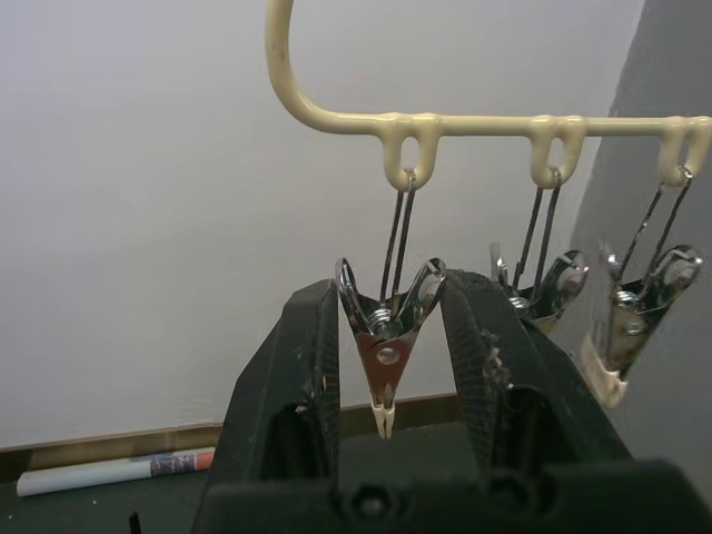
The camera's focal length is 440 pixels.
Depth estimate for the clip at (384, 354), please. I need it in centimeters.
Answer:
About 12.8 centimeters
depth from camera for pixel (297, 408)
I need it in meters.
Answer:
About 0.067 meters
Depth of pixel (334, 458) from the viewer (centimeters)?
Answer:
About 7.5 centimeters
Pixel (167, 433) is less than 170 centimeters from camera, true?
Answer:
Yes
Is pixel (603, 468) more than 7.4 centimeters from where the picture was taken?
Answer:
No
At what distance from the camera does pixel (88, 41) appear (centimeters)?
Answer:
About 53.2 centimeters
